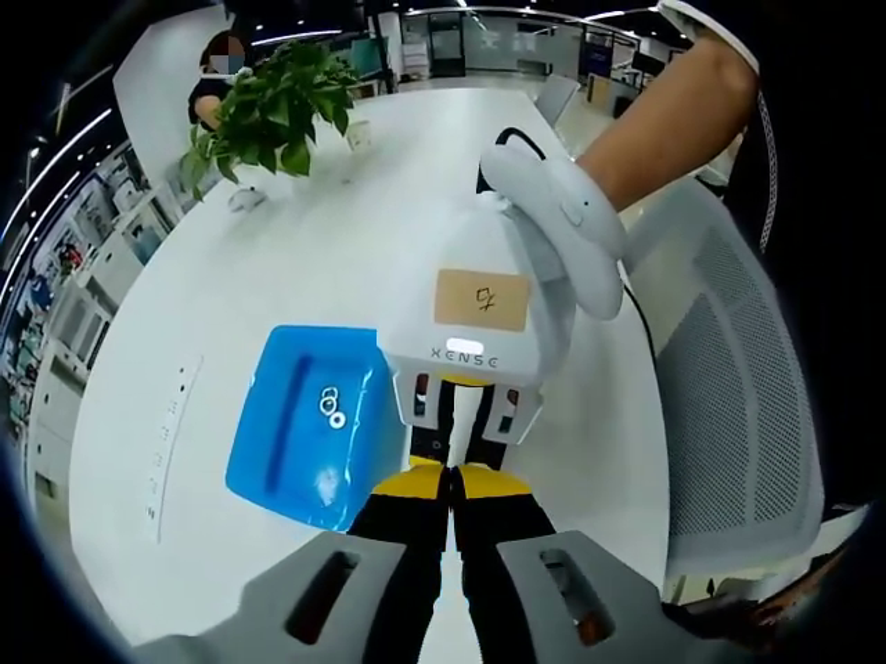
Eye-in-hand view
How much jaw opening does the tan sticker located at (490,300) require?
1.5 cm.

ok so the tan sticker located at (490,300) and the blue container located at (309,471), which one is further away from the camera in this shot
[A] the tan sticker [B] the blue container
[B] the blue container

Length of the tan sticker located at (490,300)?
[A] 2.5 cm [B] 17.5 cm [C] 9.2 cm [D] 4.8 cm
[A] 2.5 cm

